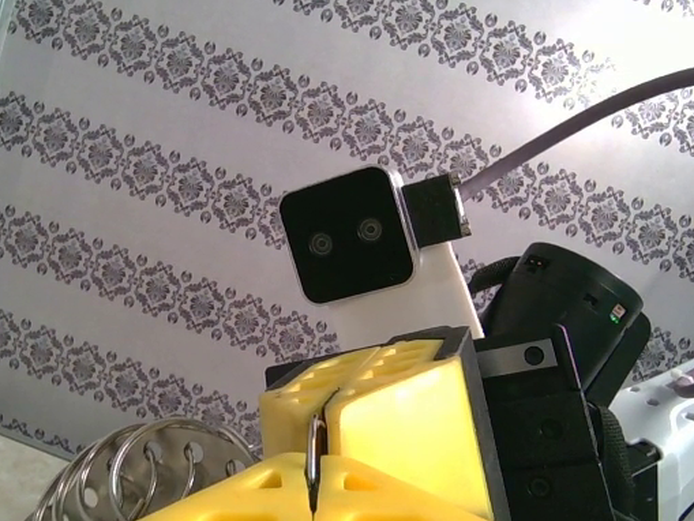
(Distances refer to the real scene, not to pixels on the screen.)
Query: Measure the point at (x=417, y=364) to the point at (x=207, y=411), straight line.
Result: roughly 23.7 inches
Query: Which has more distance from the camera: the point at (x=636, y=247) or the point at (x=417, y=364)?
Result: the point at (x=636, y=247)
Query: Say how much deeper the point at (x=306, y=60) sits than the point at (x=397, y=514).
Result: Close to 22.4 inches.
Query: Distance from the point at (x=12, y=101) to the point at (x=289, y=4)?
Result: That's roughly 14.1 inches.
